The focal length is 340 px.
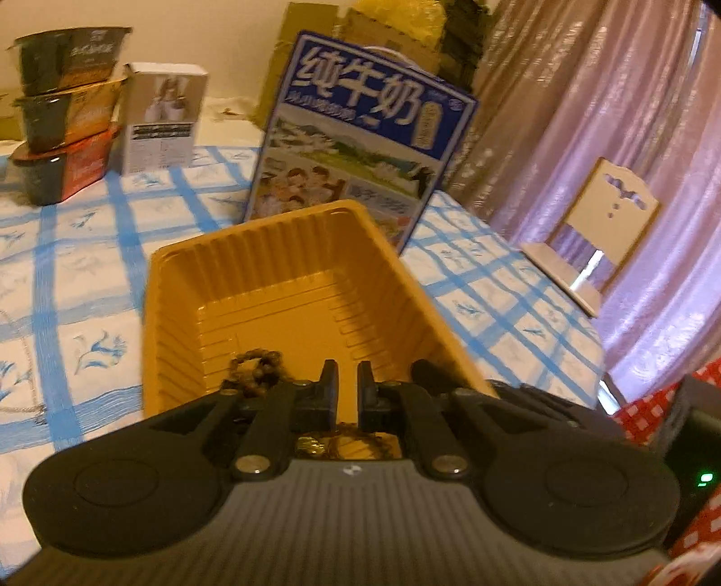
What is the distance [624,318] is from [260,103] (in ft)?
5.702

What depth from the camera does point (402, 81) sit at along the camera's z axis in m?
0.325

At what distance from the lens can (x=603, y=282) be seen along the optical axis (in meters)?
1.233

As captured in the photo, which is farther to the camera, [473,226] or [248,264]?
[473,226]

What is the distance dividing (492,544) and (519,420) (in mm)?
44

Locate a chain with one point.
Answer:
[356, 444]

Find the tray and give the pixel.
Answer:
(288, 288)

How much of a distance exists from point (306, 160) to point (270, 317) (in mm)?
196

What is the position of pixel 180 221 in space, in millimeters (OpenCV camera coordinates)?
(-232, -88, 409)

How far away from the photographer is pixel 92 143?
0.354 metres

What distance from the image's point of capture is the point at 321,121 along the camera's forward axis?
1.176ft

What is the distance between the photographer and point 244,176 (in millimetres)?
583

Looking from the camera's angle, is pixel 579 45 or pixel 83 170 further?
pixel 579 45

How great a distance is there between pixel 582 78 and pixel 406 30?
0.913 m

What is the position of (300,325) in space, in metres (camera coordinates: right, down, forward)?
(-0.049, 0.038, 0.320)

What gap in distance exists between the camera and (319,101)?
344mm

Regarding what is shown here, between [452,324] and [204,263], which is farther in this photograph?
[452,324]

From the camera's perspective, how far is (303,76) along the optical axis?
327mm

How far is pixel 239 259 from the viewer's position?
1.037ft
